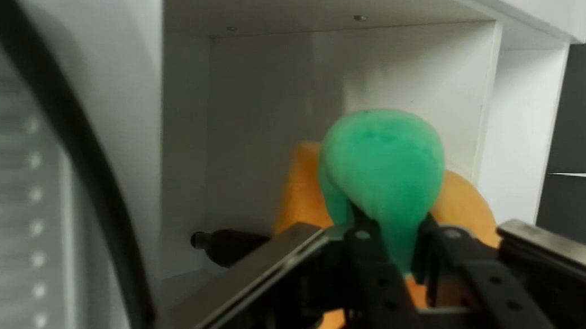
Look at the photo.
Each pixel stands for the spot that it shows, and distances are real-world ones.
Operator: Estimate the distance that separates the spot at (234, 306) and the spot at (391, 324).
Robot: ~1.5 inches.
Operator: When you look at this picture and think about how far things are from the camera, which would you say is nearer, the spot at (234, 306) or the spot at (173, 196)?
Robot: The spot at (234, 306).
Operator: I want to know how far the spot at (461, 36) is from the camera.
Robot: ~8.8 inches.
